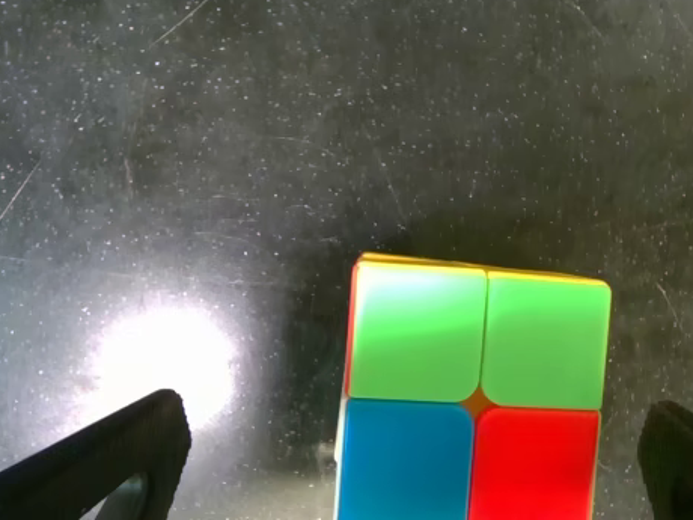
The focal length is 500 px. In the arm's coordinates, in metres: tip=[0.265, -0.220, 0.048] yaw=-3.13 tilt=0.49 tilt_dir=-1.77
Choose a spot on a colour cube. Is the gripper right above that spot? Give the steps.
Colour cube: at (479, 377)
Going straight down, the gripper lands at: (416, 404)
Gap right in the picture ≈ 0.011 m
Gap up in the picture ≈ 0.008 m
Picture right, in the arm's axes = (cos(yaw), sin(yaw)) = (cos(-3.13), sin(-3.13)) = (-1.000, -0.012)
Picture up, in the arm's axes = (-sin(yaw), cos(yaw)) = (0.012, -1.000)
Move = gap right · picture right + gap up · picture up = 0.011 · (-1.000, -0.012) + 0.008 · (0.012, -1.000) = (-0.011, -0.008) m
Target = tip + move = (0.265, -0.220) + (-0.011, -0.008) = (0.254, -0.228) m
Distance to move = √((-0.011)² + (-0.008)²) = 0.014 m
Lined up (within 0.02 m)? 0.014 < 0.02, so yes
